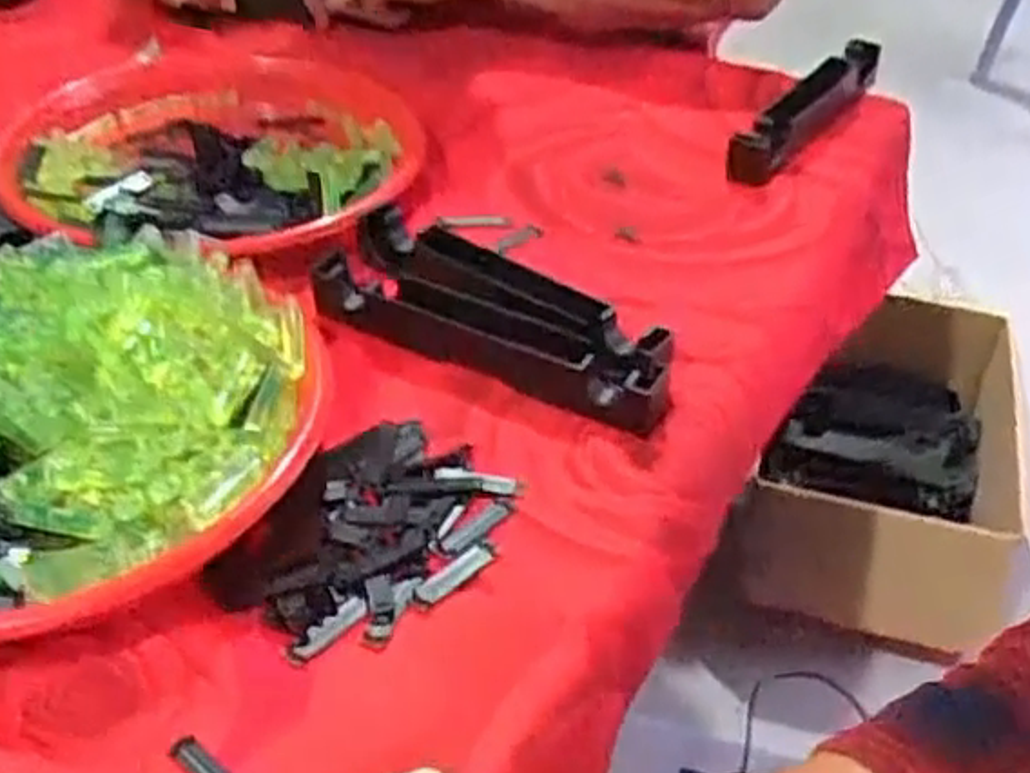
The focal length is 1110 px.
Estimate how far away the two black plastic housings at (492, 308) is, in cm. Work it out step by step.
Edge pixels: (321, 261), (670, 402)
Physical size ≈ 18.9 cm
Apparent size = √((670 - 321)² + (402 - 261)²) = 376 px
Depth = focal length · physical size / apparent size = 1110 · 18.9 / 376 = 55.8 cm
